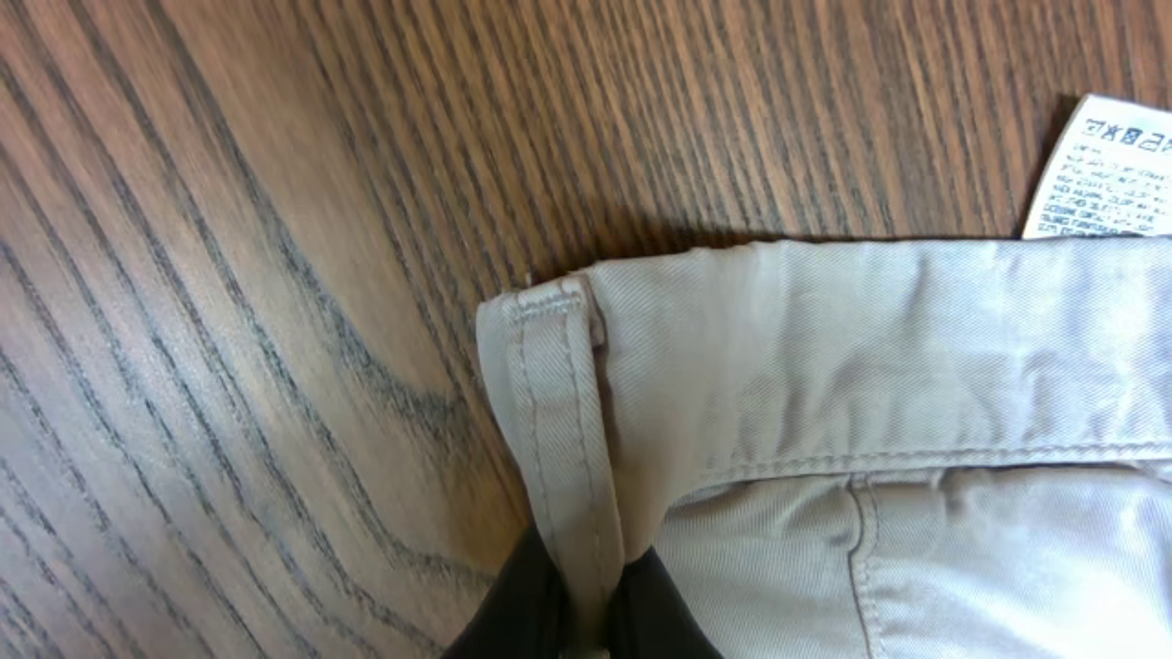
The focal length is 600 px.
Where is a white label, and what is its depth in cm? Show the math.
Position in the image: (1108, 165)
Edges: (1096, 96), (1096, 235)
Size in pixels = 235 - 96 = 139 px
Actual size ≈ 2.5 cm
Depth = focal length × actual size / size in pixels = 600 × 2.5 / 139 = 10.8 cm
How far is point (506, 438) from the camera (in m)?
0.099
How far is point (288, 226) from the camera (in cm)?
9.4
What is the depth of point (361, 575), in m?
0.106
